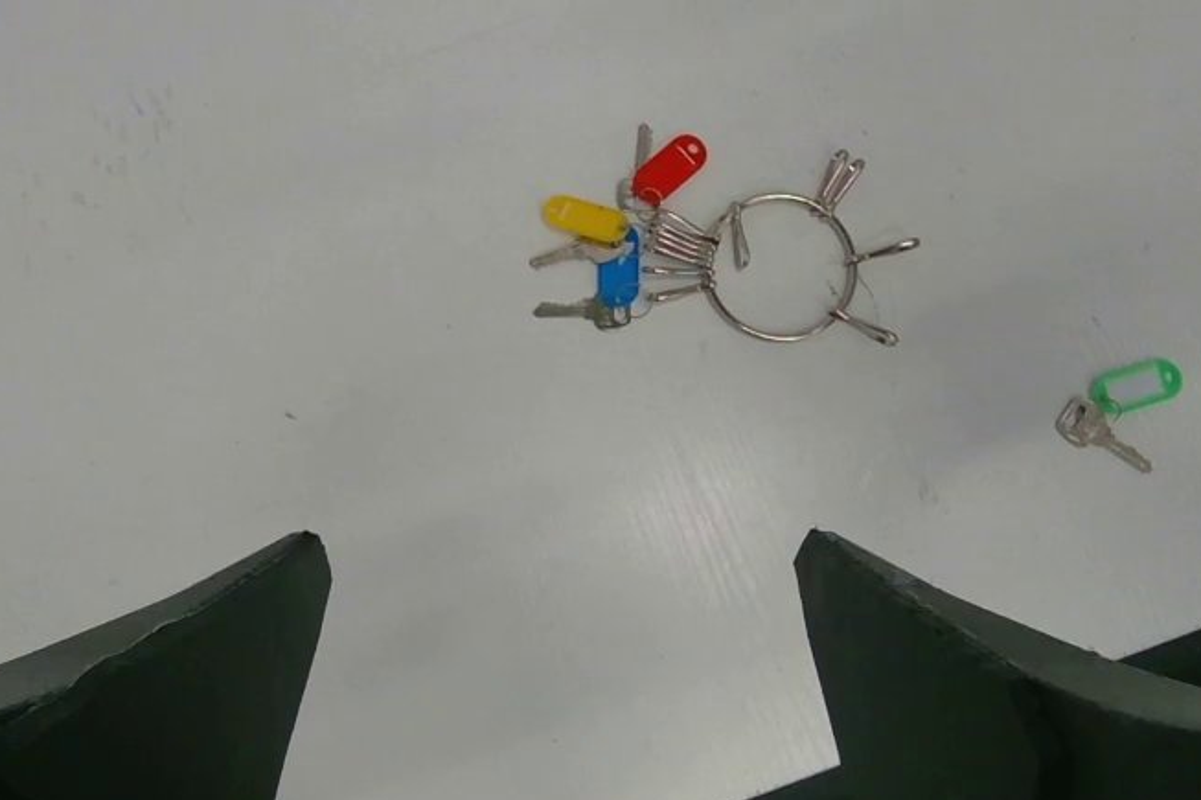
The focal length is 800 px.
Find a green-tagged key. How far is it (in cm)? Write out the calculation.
Pixel: (1141, 385)
Opposite edges: (1093, 400), (1180, 371)
Size in pixels = sqrt((1180 - 1093)^2 + (400 - 371)^2) = 92 px
True size: about 5.0 cm
Distance = focal length * true size / size in pixels = 800 * 5.0 / 92 = 43.5 cm
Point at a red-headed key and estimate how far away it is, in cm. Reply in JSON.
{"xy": [675, 164], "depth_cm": 44.3}
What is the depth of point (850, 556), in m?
0.124
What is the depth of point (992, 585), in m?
0.415
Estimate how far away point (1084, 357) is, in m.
0.426
